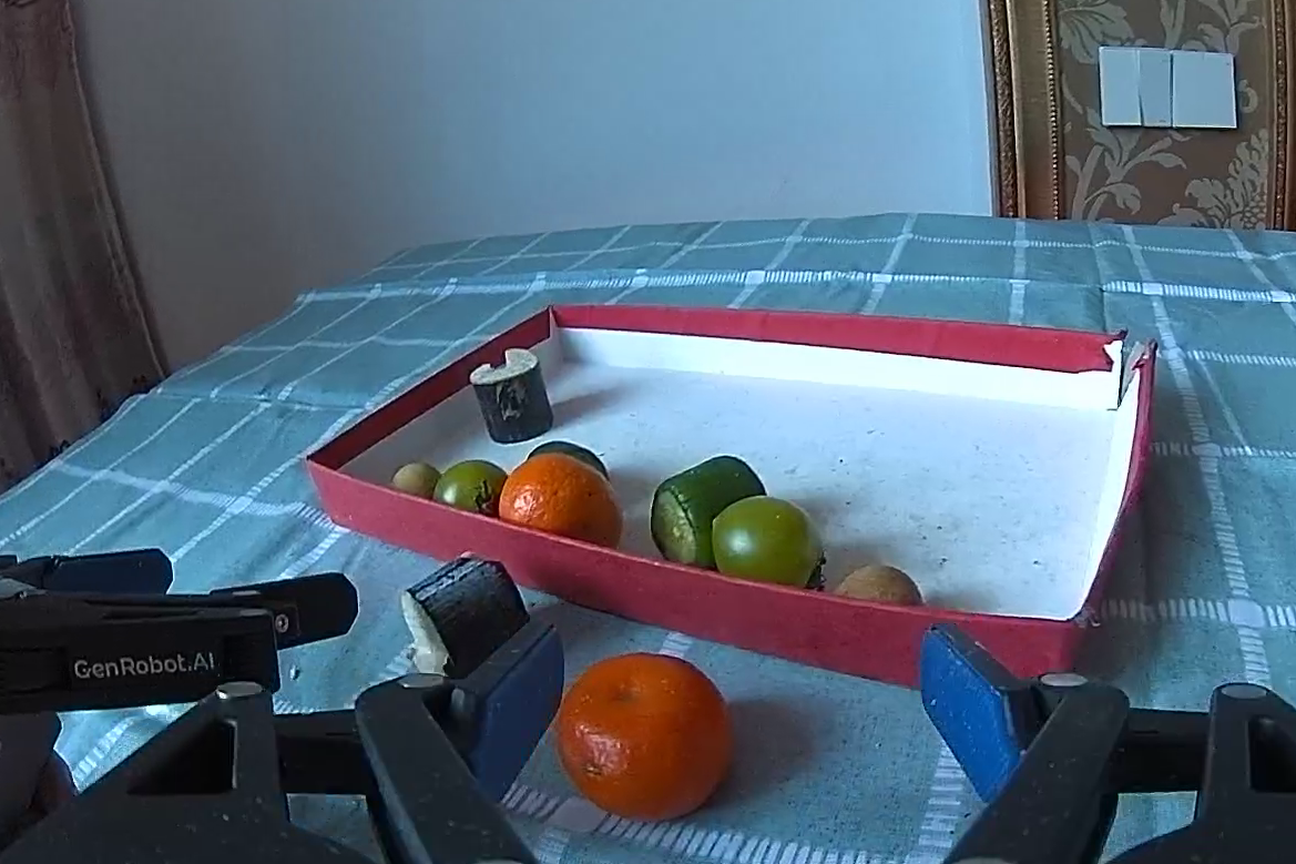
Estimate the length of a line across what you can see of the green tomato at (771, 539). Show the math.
Real span ~ 3.5 cm
Edge pixels: (712, 530), (821, 547)
Apparent span = sqrt((821 - 712)**2 + (547 - 530)**2) = 110 px
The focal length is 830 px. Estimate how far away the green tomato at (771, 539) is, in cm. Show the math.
Distance from the camera = focal length * real span / apparent span = 830 * 3.5 / 110 = 26.4 cm
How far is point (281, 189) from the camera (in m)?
0.982
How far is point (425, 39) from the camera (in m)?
0.888
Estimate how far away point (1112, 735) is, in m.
0.078
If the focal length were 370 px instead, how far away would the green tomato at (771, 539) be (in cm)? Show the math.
Distance from the camera = focal length * real span / apparent span = 370 * 3.5 / 110 = 11.8 cm
